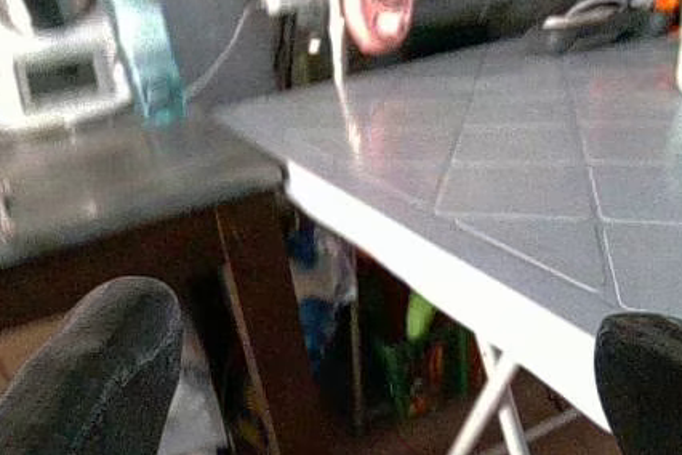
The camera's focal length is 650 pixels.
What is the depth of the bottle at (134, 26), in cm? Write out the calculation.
Actual size: about 6.3 cm
Endpoints: (115, 32), (164, 17)
Size in the image = sqrt((164 - 115)^2 + (32 - 17)^2) = 51 px
Distance = focal length * actual size / size in the image = 650 * 6.3 / 51 = 80.3 cm
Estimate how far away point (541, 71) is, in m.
0.813
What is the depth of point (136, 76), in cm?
82.7
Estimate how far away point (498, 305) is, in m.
0.352
